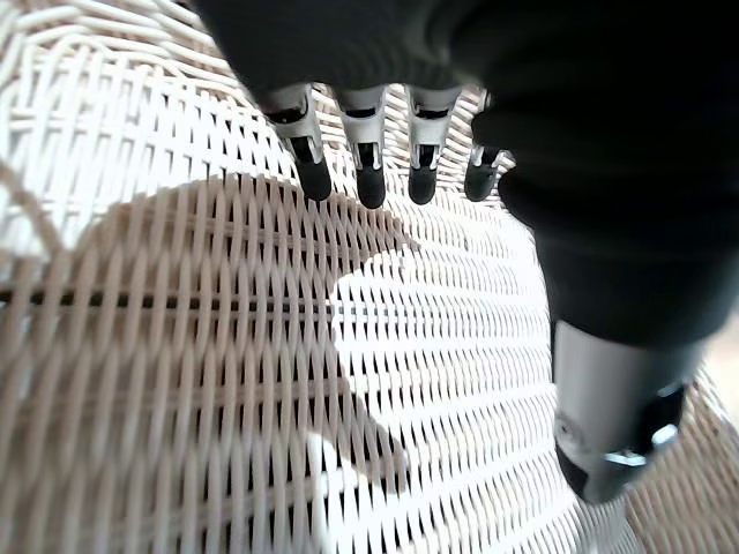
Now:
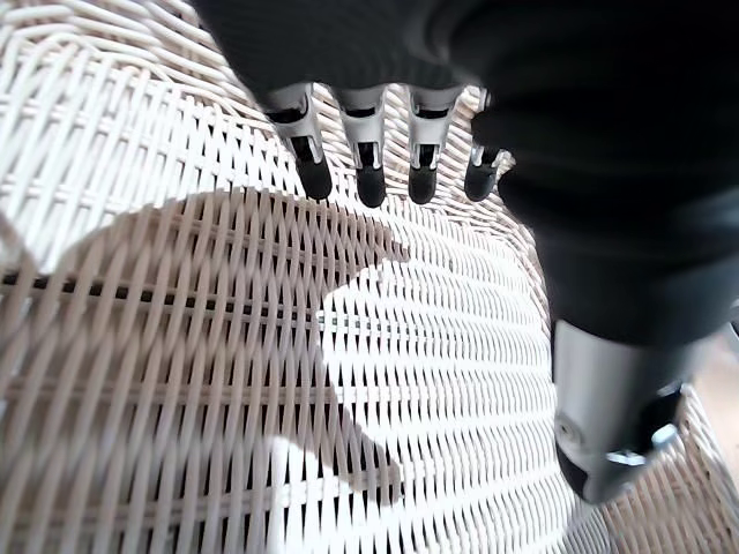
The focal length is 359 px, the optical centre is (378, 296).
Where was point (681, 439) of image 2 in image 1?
[691, 400]
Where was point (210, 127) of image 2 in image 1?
[227, 122]
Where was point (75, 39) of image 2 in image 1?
[86, 41]
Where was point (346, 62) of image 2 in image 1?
on the gripper
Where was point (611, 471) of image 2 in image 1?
on the gripper
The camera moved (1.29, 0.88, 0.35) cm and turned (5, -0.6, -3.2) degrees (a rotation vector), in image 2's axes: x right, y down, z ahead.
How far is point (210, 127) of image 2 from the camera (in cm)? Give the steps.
Match in image 1: (227, 122)
Lens distortion: small
Without the rotation = (227, 122) rotated by (-5, 0.6, 3.2) degrees = (246, 152)
Disparity in x = 246 - 210 = 36 px
Pixels from centre = 246 - 378 = -132 px
Depth = (focal length · move right - pixels from centre · move ahead) / disparity = (359 · 1.29 - (-132) · 0.35) / 36 = (463.11 - (-46.2)) / 36 = 509.31 / 36 = 14.1 cm
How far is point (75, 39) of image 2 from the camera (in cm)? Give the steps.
Match in image 1: (86, 41)
Lens distortion: small
Without the rotation = (86, 41) rotated by (-5, 0.6, 3.2) degrees = (121, 73)
Disparity in x = 121 - 75 = 46 px
Pixels from centre = 121 - 378 = -257 px
Depth = (focal length · move right - pixels from centre · move ahead) / disparity = (359 · 1.29 - (-257) · 0.35) / 46 = (463.11 - (-89.95)) / 46 = 553.06 / 46 = 12.0 cm
